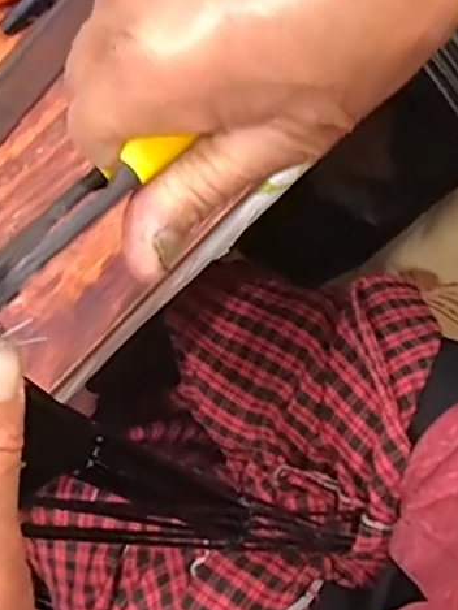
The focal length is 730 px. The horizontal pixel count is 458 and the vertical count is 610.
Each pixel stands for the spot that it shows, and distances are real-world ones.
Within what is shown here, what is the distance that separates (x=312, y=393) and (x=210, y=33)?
0.45 meters

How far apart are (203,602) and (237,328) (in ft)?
0.72

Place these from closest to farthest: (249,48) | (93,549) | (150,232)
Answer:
1. (249,48)
2. (150,232)
3. (93,549)

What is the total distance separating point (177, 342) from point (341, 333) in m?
0.14

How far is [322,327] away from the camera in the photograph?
606 mm

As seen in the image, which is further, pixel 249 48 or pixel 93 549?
pixel 93 549

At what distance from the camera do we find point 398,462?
514mm

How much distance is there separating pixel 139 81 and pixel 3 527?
11.3 cm

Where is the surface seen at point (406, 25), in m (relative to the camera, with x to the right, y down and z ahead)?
(0.042, -0.066, 0.173)

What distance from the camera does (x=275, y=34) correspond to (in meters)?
0.16

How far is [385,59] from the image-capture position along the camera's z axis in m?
0.18

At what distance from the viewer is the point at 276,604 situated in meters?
0.51

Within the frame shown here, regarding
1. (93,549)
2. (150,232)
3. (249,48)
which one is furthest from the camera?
(93,549)

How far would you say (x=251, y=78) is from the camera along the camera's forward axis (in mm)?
170

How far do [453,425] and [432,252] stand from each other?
1.037 ft

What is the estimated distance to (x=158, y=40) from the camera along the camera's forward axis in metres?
0.17

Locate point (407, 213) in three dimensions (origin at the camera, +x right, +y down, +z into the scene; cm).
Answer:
(30.4, -15.5, 125.3)

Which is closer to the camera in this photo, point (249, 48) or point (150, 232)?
point (249, 48)

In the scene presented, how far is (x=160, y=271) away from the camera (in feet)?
0.66

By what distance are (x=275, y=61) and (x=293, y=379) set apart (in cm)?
45.0

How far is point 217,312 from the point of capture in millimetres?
640

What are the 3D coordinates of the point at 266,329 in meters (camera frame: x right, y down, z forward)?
(0.031, 0.021, 0.617)
